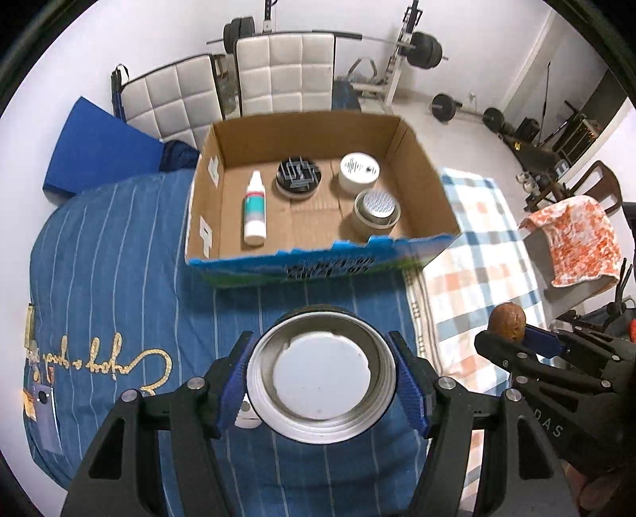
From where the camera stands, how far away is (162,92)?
54.5cm

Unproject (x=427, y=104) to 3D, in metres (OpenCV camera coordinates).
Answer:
(1.078, -1.656, 1.855)

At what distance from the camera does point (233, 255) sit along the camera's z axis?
0.35 m

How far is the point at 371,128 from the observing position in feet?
1.24

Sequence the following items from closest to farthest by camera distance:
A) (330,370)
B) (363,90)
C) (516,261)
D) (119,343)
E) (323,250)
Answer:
1. (330,370)
2. (323,250)
3. (119,343)
4. (516,261)
5. (363,90)

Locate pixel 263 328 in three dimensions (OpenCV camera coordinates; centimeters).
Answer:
(-7.6, 7.9, 31.7)

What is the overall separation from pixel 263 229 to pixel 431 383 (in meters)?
0.31

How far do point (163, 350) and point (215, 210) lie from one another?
0.743 ft

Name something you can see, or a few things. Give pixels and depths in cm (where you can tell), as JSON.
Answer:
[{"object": "gold jar lid", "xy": [322, 374], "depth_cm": 9.4}, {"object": "blue striped cloth", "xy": [119, 278], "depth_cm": 31.0}, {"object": "black round puzzle", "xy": [297, 177], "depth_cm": 37.4}, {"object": "white jar", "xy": [359, 172], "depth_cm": 37.4}, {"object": "orange towel", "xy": [576, 243]}, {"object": "open cardboard box", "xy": [421, 155], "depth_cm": 32.8}]

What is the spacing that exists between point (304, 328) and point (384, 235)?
284mm

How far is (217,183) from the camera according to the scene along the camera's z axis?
0.36 m

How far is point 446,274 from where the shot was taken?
14.45 inches

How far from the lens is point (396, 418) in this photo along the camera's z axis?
0.28m

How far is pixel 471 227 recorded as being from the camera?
407 mm

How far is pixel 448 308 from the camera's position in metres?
0.35

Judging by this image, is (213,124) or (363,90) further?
(363,90)

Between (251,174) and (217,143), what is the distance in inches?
3.41

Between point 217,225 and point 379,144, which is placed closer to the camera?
point 217,225
